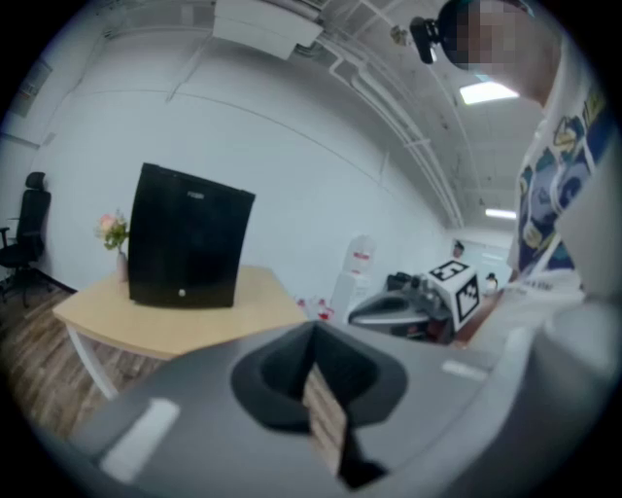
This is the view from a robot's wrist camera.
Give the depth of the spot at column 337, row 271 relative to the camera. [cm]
about 175.4 centimeters
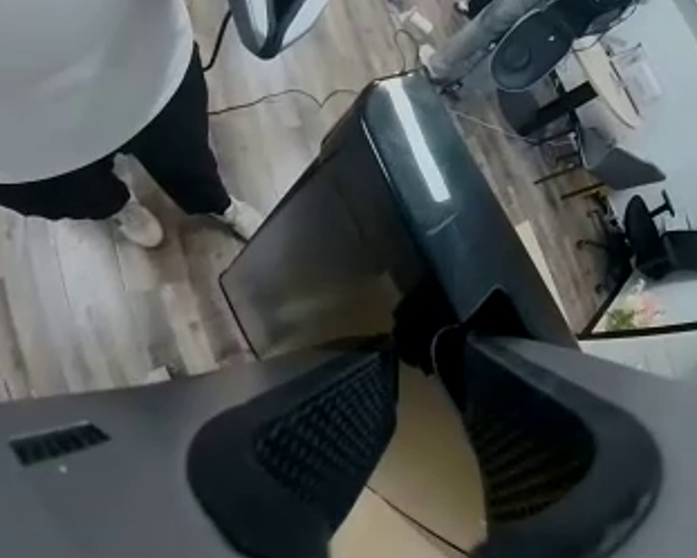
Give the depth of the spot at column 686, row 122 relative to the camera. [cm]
about 155.2 centimeters
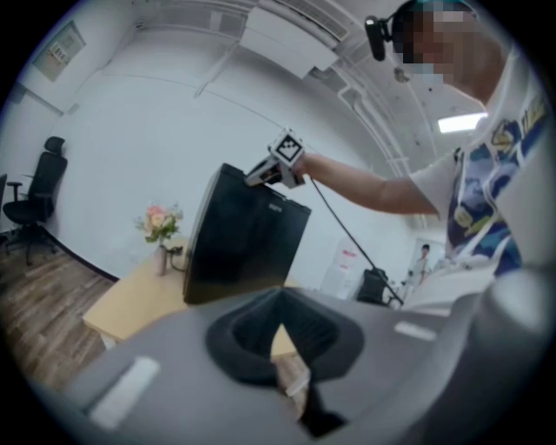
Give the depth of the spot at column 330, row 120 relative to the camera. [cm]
about 151.8 centimeters
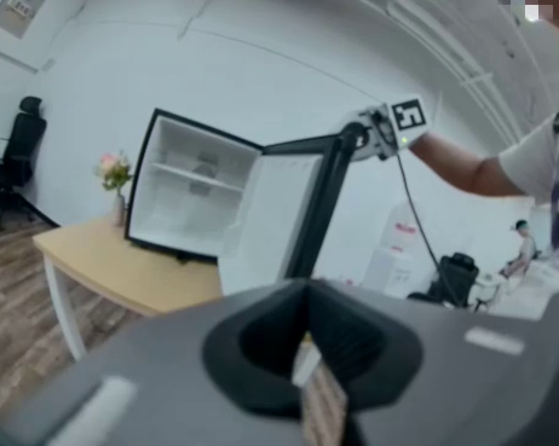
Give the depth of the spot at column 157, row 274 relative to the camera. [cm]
about 52.9 centimeters
